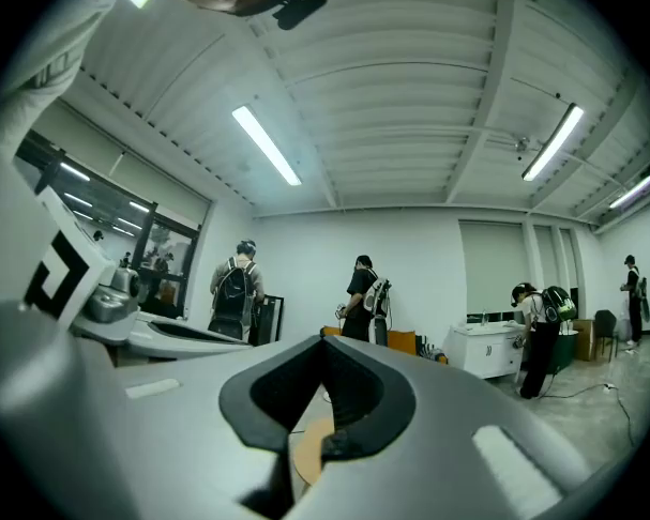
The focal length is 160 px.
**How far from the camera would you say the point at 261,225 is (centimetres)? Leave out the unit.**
336

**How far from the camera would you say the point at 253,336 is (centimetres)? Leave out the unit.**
227

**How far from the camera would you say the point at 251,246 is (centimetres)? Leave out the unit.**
165

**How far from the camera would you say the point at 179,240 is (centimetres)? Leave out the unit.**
215

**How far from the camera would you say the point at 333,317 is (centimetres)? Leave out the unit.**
246

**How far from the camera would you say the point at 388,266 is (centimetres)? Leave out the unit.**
240

